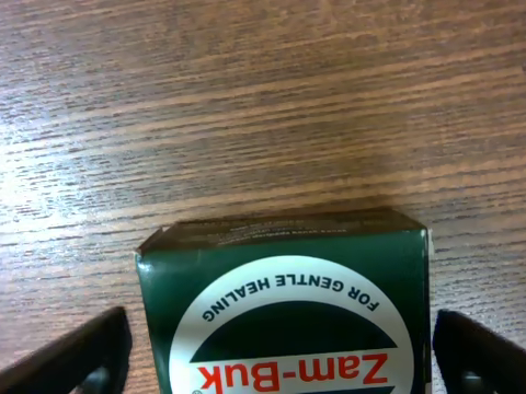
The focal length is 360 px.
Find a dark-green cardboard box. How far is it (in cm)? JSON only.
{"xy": [286, 297], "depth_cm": 7.5}
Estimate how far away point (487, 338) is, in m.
0.07
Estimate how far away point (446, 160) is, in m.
0.10
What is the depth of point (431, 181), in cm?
10.0
